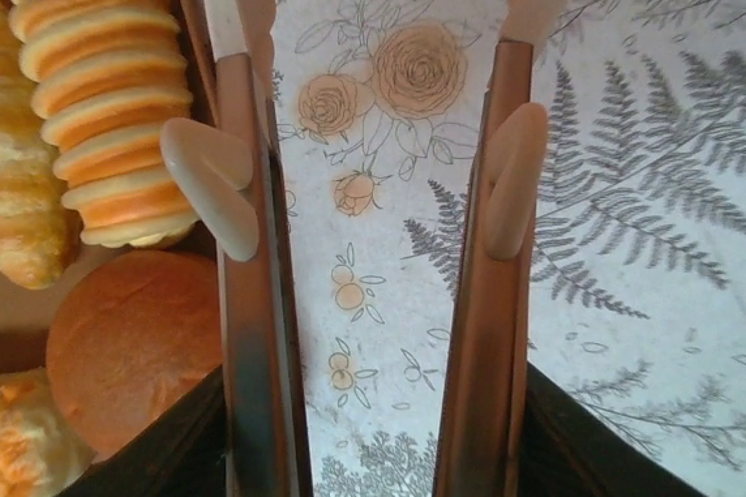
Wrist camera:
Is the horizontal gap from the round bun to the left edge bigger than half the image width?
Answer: no
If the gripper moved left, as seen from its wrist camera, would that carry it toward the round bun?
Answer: yes
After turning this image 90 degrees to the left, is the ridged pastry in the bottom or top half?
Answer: bottom
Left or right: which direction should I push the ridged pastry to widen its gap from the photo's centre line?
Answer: left
